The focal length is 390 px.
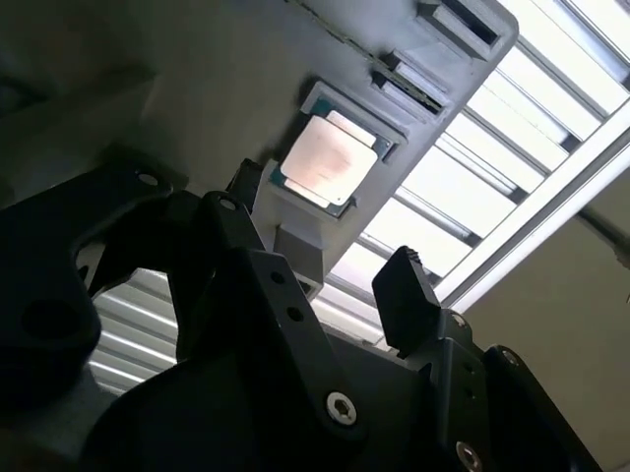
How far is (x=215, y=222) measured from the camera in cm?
9.6

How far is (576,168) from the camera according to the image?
233 mm

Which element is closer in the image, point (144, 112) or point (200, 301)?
point (200, 301)

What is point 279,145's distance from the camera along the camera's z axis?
21.6cm

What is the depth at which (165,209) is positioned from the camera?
0.102 m

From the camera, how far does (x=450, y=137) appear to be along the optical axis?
223mm

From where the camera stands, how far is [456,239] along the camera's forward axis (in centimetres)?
26.0

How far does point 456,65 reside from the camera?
19.4cm

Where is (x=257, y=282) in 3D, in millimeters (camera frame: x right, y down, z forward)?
(-12, 10, 79)

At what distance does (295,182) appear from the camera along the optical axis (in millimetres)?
215

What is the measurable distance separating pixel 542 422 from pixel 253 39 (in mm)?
190

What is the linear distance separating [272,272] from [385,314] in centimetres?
6.9

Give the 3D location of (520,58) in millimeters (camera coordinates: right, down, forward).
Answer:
(107, -92, 201)

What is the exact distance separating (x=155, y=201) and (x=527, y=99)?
0.206 m

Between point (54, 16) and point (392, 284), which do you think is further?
point (54, 16)

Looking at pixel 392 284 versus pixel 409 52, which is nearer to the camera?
pixel 392 284

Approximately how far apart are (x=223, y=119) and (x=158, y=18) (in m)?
0.055
